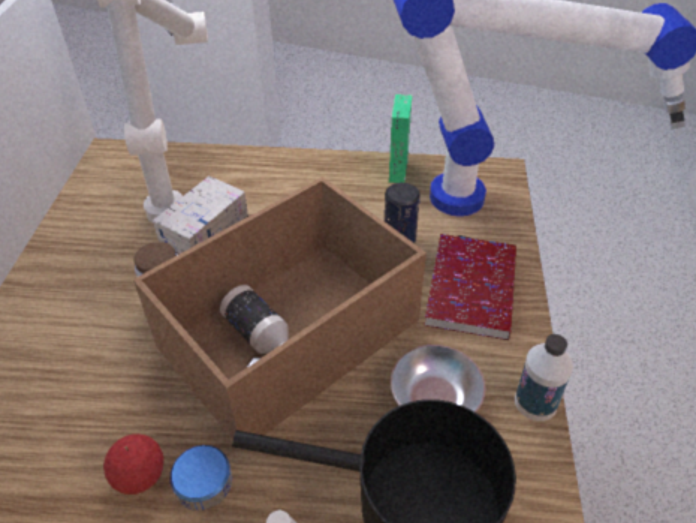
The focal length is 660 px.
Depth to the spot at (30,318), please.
approximately 46.4 inches
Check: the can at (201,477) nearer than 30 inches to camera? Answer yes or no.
no
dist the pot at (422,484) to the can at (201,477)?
approximately 12.4 inches
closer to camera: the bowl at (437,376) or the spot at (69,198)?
the bowl at (437,376)
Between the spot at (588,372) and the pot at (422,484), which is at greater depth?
the spot at (588,372)
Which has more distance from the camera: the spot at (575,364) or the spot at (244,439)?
the spot at (575,364)
